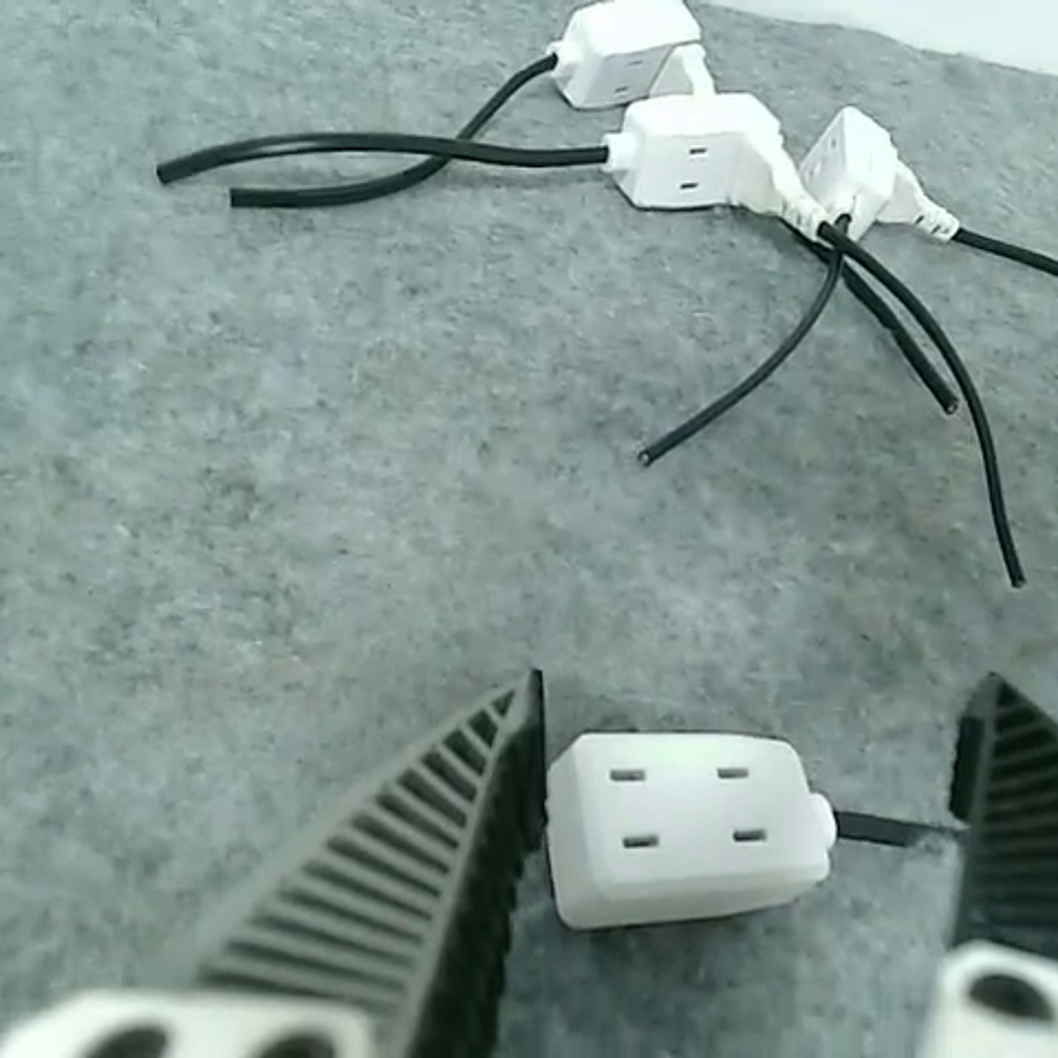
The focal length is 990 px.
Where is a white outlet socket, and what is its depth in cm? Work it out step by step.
Location: (686, 827)
Opposite edges: (691, 735), (691, 918)
Apparent size = 918 − 735 = 183 px
Real size ≈ 3.2 cm
Distance = focal length × real size / apparent size = 990 × 3.2 / 183 = 17.3 cm
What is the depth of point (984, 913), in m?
0.086
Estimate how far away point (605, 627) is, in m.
0.216
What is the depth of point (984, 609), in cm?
25.8
